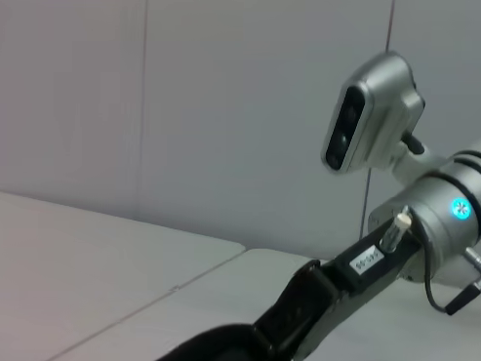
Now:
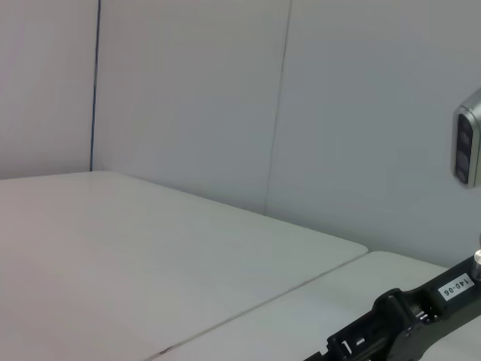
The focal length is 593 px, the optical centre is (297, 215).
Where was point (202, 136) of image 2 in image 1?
[65, 141]
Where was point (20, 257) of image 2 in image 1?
out of view
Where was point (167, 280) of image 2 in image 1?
[27, 298]
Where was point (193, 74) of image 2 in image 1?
[50, 77]
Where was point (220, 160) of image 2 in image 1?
[86, 166]
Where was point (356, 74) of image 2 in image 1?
[221, 73]
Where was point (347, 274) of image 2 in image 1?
[224, 274]
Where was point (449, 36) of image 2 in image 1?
[307, 35]
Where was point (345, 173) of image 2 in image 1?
[219, 173]
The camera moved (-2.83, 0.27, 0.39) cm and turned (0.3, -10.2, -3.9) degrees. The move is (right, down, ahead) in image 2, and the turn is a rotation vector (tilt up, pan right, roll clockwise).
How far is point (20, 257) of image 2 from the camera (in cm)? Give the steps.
In image 1: out of view, so can't triangulate
Estimated depth: about 67.5 cm
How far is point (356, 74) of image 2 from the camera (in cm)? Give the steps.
In image 1: (221, 73)
Lens distortion: small
With the camera's turn undone = (221, 73) rotated by (-0.3, 10.2, 3.9) degrees = (337, 76)
Disparity in x = 337 - 356 = -19 px
Pixels from centre = 337 - 297 = 40 px
Depth = (focal length * move right - pixels from centre * move ahead) / disparity = (593 * (-2.83) - 40 * 0.39) / (-19) = (-1678.19 - 15.6) / (-19) = -1693.79 / (-19) = 89.1 cm
